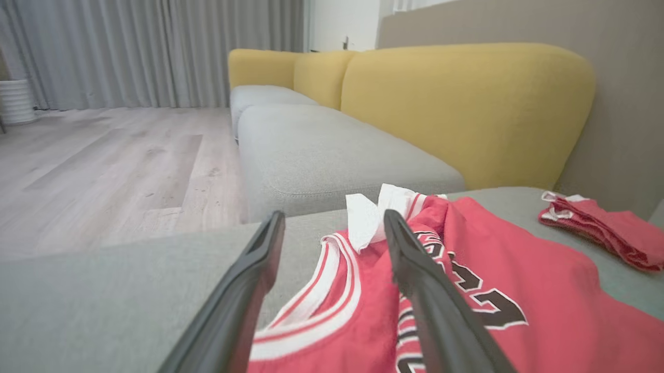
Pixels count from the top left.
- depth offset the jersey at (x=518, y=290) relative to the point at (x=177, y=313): 0.1 ft
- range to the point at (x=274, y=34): 10.0 ft
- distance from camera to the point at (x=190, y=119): 8.1 ft
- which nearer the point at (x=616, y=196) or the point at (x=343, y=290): the point at (x=343, y=290)
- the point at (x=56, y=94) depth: 8.2 ft
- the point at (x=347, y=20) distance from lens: 6.6 ft
